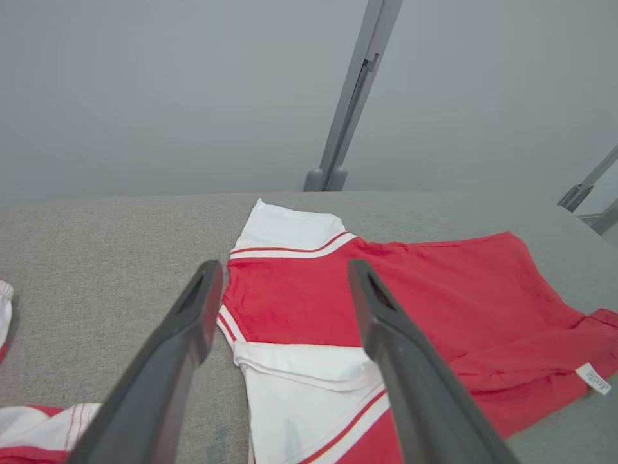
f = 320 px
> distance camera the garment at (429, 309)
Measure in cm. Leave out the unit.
33.1
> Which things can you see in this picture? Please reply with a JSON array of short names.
["red and white garment", "part of another red and white cloth item", "white tag", "gripper fingers", "grey surface", "grey metal posts"]
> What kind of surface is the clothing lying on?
A flat, grey, fabric-like surface
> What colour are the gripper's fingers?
The gripper's fingers are dark grey.
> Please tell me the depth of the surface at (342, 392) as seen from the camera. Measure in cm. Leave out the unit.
24.3
